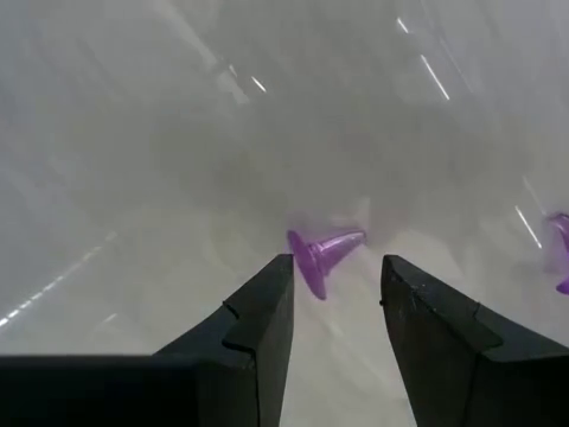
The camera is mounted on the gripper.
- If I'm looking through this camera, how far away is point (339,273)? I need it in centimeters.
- 11.9 centimeters
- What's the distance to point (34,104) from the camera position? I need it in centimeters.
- 10.7 centimeters
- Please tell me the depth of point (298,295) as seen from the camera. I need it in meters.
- 0.124 meters
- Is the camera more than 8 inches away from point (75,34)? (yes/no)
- no
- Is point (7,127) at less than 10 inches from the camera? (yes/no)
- yes
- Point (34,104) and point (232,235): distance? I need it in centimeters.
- 6.4 centimeters
